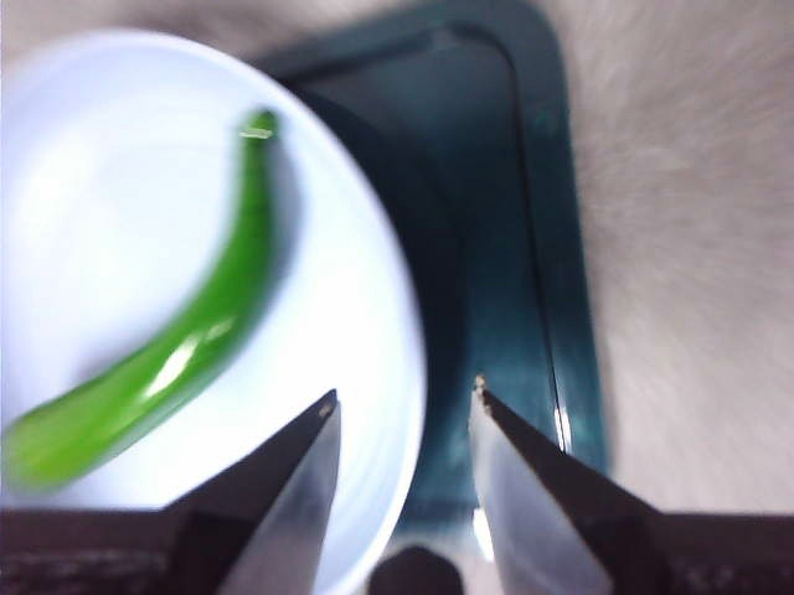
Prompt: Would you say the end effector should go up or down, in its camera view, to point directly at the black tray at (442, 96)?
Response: Up, in its own frame.

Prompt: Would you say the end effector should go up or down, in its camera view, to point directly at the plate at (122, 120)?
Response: Up, in its own frame.

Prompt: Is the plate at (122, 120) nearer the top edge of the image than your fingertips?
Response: Yes.

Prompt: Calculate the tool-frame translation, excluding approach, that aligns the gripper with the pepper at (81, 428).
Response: Shift 4.4 in to the left and 1.5 in down.

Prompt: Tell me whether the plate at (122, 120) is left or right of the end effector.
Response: The plate at (122, 120)? left.

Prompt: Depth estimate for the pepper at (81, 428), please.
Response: It's 7.5 in away.

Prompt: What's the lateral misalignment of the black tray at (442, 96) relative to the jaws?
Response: 0.4 in to the right, more or less.

